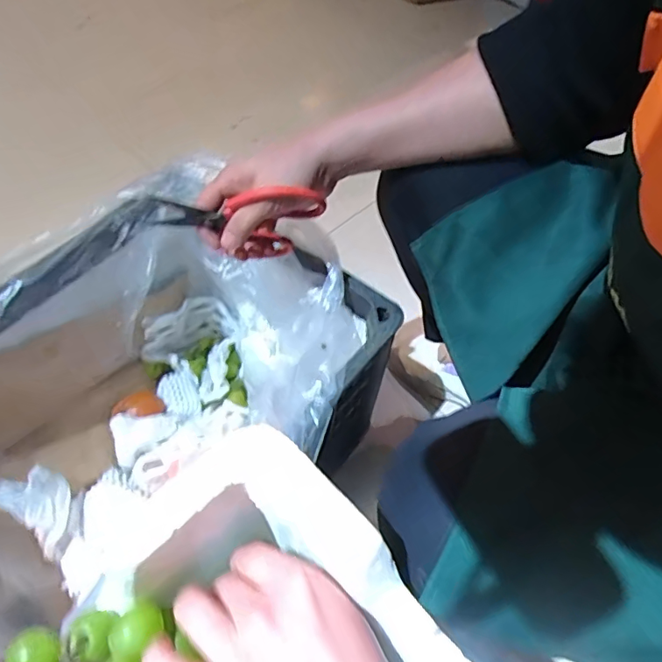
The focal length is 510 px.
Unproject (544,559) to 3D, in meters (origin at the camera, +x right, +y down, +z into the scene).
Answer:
(0.109, 0.117, 0.260)

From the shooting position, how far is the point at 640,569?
25.7cm

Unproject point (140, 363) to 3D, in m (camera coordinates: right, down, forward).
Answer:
(-0.259, 0.045, 0.689)

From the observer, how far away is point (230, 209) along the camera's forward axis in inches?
16.57

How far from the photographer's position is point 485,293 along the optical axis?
43.2 centimetres

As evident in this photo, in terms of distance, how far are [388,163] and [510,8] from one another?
1.232 meters

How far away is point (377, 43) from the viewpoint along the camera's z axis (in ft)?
5.231

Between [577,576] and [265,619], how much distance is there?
157 mm

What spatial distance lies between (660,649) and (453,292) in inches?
10.82

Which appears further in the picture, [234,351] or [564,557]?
[234,351]

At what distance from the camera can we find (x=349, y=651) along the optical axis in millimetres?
234

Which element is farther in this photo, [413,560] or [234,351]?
[234,351]

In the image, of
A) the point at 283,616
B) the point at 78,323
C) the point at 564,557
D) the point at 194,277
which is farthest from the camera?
the point at 194,277

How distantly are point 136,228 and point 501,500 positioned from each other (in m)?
0.468

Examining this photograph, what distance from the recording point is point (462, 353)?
17.13 inches

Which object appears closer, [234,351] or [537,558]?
[537,558]

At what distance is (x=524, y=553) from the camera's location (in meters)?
0.261

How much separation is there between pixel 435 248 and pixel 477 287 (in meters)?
0.050

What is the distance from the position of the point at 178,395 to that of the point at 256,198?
1.129 feet

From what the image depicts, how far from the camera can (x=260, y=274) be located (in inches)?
23.15

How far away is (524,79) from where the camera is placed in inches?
15.32

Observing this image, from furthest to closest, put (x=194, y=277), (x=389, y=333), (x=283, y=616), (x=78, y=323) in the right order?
(x=194, y=277), (x=78, y=323), (x=389, y=333), (x=283, y=616)

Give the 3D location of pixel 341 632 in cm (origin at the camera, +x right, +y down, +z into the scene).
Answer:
(0.5, 14.2, 23.8)
